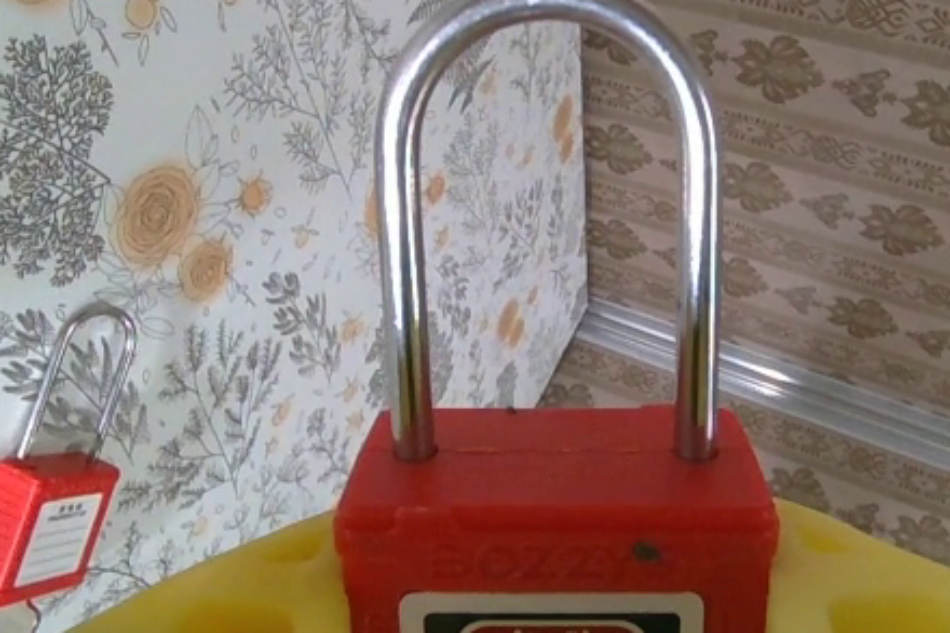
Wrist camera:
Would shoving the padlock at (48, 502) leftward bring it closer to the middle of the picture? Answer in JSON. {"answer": "no"}
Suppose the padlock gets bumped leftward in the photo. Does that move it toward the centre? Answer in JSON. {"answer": "no"}
